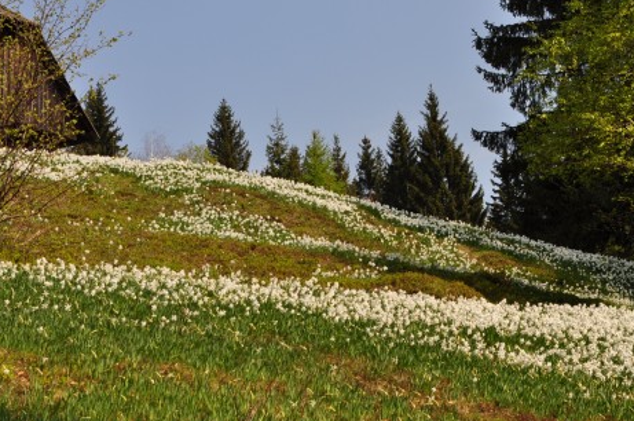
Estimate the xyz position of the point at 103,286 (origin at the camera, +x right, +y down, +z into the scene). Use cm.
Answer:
(-398, 143, 1308)

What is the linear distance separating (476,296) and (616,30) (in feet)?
30.1

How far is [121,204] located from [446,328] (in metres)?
18.3

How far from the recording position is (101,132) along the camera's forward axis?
8023cm

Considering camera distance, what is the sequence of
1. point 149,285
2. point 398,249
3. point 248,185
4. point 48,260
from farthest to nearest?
point 248,185
point 398,249
point 48,260
point 149,285

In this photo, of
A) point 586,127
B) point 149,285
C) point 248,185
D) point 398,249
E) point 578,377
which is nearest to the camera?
point 578,377

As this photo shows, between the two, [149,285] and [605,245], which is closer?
[149,285]

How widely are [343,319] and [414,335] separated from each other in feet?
4.40

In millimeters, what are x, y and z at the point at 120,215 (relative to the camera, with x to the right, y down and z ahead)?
(-7345, 186, 26240)

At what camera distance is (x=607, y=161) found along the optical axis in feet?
69.8

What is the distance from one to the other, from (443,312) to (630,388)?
444cm

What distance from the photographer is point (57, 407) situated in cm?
591

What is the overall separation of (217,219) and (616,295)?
15.5 m

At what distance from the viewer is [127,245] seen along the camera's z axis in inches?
813

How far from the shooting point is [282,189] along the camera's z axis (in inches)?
1381

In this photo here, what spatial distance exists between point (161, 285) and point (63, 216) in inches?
425

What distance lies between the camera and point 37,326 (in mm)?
9516

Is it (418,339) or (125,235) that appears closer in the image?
(418,339)

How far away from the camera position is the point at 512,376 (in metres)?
10.5

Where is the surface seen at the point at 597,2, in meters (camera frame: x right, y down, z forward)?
(10.40, -7.72, 25.99)

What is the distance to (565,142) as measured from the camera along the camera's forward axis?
72.7 feet

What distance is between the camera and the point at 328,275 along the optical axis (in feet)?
64.0

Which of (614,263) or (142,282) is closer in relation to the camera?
(142,282)
